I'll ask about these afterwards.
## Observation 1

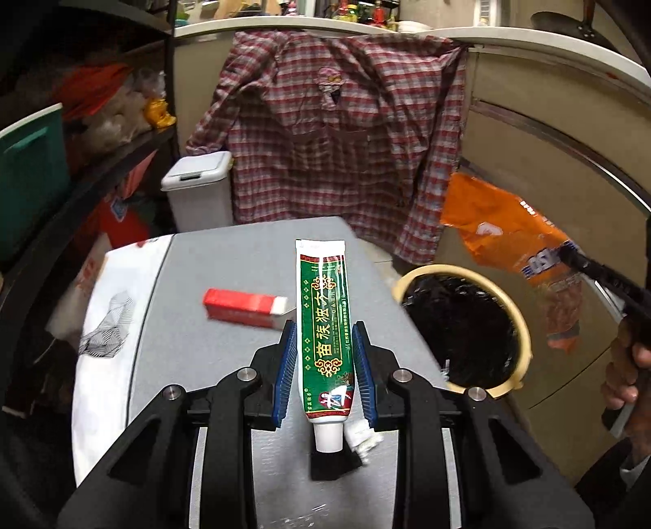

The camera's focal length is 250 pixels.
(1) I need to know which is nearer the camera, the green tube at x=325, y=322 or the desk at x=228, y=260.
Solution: green tube
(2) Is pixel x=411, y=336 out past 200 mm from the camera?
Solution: Yes.
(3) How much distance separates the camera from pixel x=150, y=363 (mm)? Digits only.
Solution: 232
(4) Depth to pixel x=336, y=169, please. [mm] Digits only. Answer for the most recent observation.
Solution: 860
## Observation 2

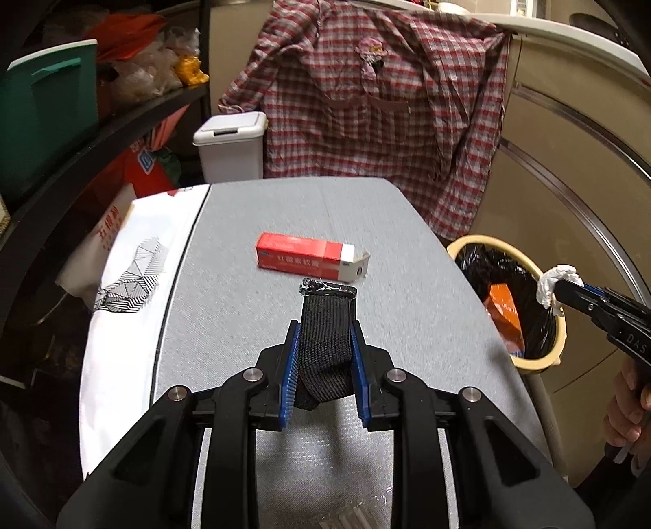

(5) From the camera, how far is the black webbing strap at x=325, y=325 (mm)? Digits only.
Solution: 122
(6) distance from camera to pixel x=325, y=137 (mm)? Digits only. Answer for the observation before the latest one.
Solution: 769
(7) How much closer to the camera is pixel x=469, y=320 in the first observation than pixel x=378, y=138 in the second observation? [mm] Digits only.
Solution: 310
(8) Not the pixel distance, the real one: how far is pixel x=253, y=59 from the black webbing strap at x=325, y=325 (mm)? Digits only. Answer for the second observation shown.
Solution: 823
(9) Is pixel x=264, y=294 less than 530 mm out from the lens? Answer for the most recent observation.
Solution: Yes.
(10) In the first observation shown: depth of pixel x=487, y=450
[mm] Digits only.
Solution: 41
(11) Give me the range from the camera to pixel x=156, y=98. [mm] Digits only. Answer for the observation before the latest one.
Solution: 533
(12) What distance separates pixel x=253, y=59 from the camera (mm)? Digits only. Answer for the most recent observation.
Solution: 553
